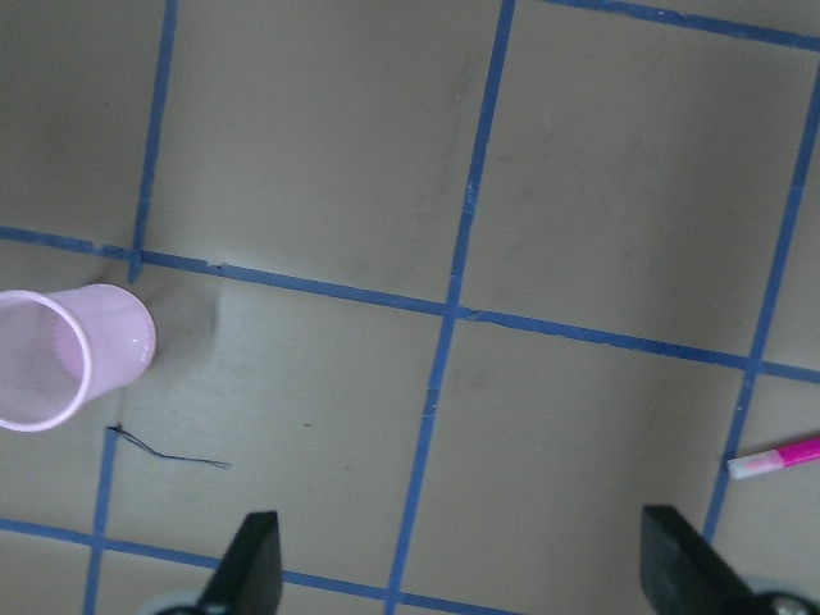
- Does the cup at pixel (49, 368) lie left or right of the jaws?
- Easy: left.
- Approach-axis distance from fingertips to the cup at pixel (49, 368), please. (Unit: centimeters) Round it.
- 28 centimeters along the approach axis.
